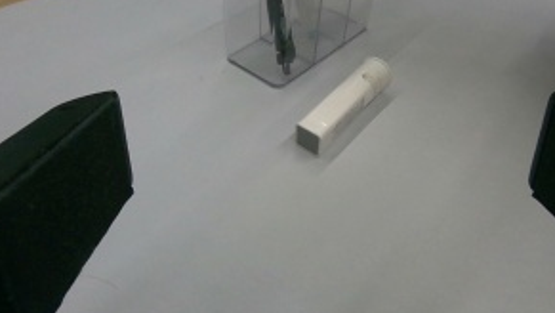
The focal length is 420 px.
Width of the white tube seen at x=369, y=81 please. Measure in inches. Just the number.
0.8
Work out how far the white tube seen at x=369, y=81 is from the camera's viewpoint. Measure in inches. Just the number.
11.3
